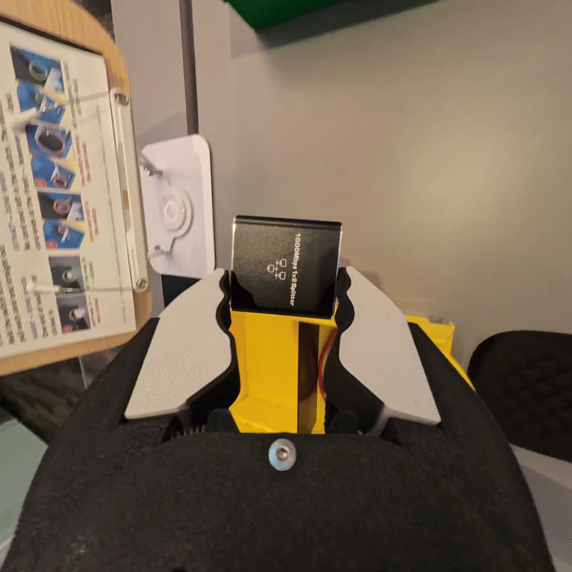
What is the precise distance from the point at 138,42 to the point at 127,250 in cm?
37.9

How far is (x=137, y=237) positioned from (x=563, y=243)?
0.428m

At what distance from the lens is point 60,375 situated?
2.655m

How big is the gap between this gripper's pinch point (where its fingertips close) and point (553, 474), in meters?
0.376

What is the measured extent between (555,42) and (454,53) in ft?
0.240

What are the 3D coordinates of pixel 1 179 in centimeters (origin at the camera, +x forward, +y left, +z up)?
(20.9, 24.8, 9.3)

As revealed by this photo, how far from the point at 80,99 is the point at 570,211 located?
18.44 inches

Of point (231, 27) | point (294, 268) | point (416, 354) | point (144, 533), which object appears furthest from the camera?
point (231, 27)

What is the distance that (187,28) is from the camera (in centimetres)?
35.0

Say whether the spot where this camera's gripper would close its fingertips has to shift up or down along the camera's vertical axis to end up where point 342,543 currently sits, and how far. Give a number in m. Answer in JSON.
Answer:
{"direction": "down", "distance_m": 0.050}

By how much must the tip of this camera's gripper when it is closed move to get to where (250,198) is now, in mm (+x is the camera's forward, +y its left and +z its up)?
(214, 51, 121)

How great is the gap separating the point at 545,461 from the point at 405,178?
1.126 ft

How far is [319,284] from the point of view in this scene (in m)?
0.129

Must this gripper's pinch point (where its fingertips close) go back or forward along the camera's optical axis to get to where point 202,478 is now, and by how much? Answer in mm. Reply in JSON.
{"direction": "back", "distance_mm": 98}

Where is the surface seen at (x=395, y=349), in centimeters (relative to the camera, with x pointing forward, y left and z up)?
(7.9, -3.6, -2.1)

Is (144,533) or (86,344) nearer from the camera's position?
(144,533)

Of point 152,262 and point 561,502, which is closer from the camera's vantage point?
point 561,502

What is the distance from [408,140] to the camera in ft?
0.852

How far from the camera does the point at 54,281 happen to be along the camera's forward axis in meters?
0.243

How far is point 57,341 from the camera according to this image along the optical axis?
0.253 m

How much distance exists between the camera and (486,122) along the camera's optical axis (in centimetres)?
23.1

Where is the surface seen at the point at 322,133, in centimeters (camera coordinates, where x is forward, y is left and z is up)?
(29.6, -4.5, 18.8)

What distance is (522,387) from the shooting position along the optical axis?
24.1 centimetres

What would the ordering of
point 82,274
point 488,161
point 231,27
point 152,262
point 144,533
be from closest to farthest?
point 144,533 < point 488,161 < point 82,274 < point 231,27 < point 152,262

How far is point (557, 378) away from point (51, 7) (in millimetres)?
574

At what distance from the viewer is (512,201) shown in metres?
0.233

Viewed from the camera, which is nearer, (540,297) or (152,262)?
(540,297)
